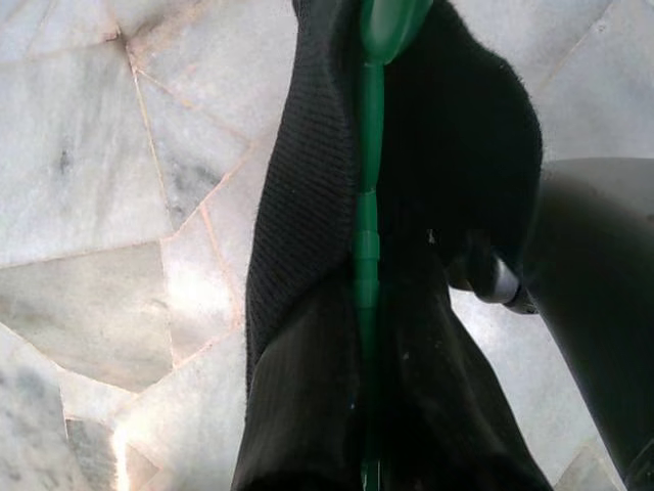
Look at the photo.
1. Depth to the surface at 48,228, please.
0.731 m.
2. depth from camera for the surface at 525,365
0.646 m.
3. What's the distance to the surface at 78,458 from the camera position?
0.799 m.
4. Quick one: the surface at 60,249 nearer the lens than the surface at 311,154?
No.
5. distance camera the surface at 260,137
0.636 m.
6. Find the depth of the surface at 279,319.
0.072 m.
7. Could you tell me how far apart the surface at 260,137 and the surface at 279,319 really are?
0.599 m.
